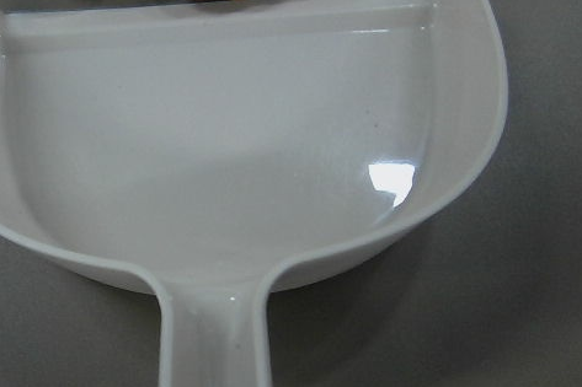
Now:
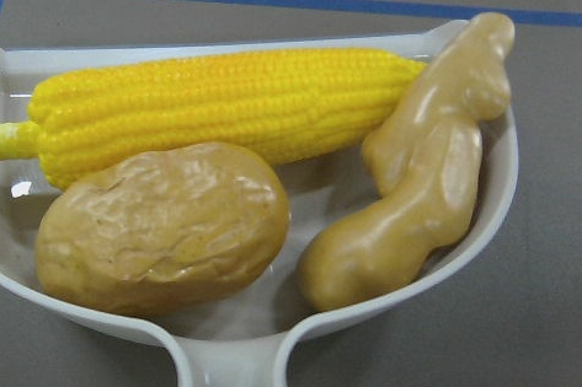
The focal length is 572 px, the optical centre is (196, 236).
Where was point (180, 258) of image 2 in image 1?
moved
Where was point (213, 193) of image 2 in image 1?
moved
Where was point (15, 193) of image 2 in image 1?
moved
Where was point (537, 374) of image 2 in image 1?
[481, 270]
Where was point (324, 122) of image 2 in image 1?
moved
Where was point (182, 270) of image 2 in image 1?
moved
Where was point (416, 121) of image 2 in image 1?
moved
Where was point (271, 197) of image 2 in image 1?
moved
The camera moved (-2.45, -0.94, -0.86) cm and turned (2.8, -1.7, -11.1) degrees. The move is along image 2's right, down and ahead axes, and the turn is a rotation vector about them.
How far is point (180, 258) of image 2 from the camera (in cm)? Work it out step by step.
Match in image 1: it moved, so can't triangulate
Estimated depth ≈ 19.2 cm
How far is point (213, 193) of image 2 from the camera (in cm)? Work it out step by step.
Match in image 1: it moved, so can't triangulate
Estimated depth ≈ 19.5 cm
